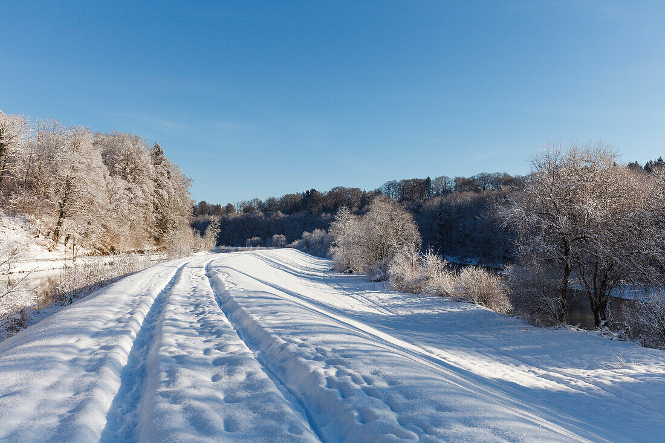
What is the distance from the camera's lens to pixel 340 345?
5.42m

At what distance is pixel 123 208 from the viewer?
99.5ft

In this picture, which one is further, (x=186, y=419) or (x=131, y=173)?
(x=131, y=173)

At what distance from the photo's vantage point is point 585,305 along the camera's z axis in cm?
1611

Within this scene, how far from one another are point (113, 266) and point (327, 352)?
58.4ft

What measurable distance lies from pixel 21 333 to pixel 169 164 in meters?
41.6

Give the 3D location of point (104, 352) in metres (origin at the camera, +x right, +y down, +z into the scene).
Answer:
(-3.62, 2.08, 4.93)

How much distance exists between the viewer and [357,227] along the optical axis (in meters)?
35.1

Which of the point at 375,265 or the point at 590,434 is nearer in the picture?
the point at 590,434

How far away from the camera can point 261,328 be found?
6.18 meters

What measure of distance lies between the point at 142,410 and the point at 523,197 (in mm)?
12468

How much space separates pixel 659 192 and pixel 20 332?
18506 millimetres

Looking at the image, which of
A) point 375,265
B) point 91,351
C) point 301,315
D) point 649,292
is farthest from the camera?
point 375,265

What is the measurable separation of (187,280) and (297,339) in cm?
993

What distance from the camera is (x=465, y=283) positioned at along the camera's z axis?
15.0m

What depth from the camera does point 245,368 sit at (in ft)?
14.2

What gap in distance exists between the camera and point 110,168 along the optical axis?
34344 mm

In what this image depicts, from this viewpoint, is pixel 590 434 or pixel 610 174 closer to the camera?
pixel 590 434

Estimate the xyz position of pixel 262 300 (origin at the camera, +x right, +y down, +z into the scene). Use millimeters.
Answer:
(-2133, 2380, 9406)

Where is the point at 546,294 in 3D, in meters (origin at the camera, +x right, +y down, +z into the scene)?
(7.91, 2.71, 11.50)

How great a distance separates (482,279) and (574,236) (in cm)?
489

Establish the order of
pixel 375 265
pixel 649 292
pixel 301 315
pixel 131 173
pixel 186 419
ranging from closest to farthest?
1. pixel 186 419
2. pixel 301 315
3. pixel 649 292
4. pixel 375 265
5. pixel 131 173

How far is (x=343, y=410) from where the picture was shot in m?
3.23
